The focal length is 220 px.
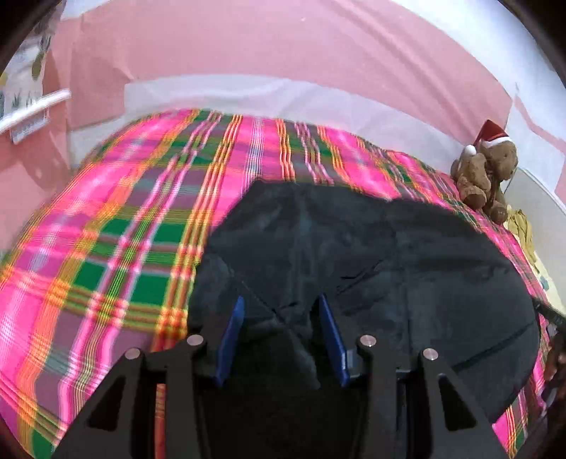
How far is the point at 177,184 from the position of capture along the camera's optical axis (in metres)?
0.296

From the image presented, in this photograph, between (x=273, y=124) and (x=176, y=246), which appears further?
(x=273, y=124)

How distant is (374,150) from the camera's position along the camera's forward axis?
66.0 centimetres

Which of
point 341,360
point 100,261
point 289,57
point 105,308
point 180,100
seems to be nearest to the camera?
point 341,360

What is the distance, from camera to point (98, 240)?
185 millimetres

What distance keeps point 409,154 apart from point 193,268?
2.957ft

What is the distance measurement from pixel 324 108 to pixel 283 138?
266 millimetres

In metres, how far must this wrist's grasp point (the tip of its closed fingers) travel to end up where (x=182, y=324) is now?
0.088

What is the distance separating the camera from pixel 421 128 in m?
0.646

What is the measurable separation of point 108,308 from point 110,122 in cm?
84.3

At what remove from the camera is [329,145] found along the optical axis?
1.826 feet

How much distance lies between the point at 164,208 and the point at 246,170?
169 mm

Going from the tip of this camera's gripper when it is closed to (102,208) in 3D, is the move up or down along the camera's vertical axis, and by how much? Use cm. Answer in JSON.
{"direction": "up", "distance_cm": 8.1}

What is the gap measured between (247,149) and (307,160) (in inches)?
5.36

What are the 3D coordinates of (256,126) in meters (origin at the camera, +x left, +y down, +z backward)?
(0.065, -0.319, -0.538)

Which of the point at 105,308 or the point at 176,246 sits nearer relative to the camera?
the point at 105,308

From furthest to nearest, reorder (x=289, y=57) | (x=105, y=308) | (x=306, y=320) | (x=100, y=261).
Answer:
(x=289, y=57)
(x=100, y=261)
(x=105, y=308)
(x=306, y=320)

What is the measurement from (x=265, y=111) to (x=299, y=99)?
12.0 cm

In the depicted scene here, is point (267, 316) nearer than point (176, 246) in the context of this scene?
Yes

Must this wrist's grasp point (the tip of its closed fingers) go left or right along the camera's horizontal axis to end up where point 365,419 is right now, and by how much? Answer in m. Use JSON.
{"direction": "right", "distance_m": 0.023}

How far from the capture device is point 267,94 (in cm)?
59.0

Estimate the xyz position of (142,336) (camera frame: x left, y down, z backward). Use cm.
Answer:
(10.8, 7.5, -13.5)

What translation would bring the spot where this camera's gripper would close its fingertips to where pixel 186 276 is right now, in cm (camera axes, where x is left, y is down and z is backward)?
(8.7, -0.2, -5.9)

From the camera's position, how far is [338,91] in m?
0.581

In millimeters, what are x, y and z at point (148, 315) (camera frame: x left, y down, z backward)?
(110, 61, -150)

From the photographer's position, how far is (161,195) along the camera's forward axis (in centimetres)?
27.0

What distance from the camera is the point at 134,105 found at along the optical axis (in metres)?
0.543
